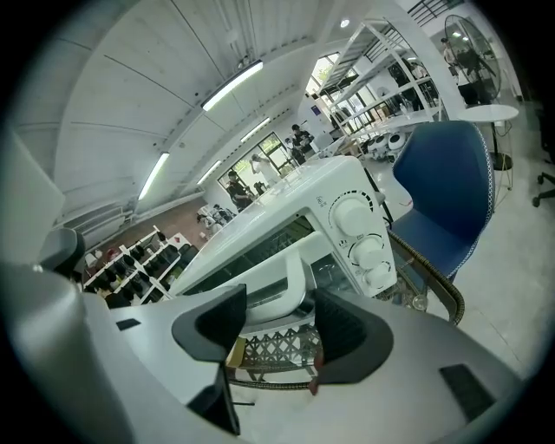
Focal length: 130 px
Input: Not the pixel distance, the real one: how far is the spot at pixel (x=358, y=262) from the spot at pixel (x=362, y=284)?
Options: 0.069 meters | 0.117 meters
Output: 0.069 meters
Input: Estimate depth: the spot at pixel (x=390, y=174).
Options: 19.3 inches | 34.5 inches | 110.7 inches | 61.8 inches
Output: 61.8 inches
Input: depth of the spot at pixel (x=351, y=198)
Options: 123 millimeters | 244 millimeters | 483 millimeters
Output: 123 millimeters
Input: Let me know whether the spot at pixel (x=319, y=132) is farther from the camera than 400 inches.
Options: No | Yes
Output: No
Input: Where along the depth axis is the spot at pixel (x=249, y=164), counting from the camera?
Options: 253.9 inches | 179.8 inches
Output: 179.8 inches
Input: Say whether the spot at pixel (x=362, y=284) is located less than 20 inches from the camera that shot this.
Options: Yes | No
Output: Yes
